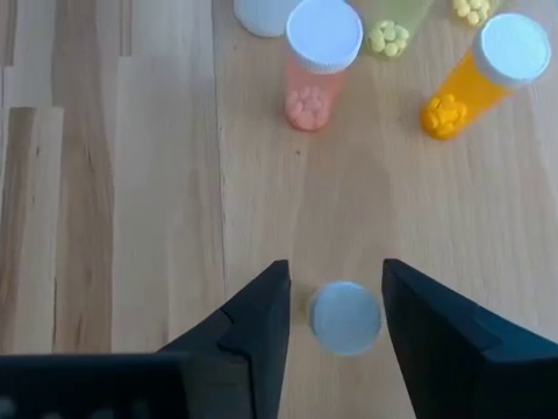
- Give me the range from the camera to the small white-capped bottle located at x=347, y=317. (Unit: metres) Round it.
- Around 0.10 m.
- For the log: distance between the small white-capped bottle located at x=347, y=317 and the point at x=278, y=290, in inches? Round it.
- About 1 in apart.
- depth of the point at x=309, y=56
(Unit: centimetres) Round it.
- It's 12 cm away.
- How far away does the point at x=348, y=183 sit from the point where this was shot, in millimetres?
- Somewhere near 182 mm.
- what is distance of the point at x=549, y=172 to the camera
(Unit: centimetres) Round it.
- That's 19 cm.
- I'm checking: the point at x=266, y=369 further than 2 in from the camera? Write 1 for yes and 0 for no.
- 1
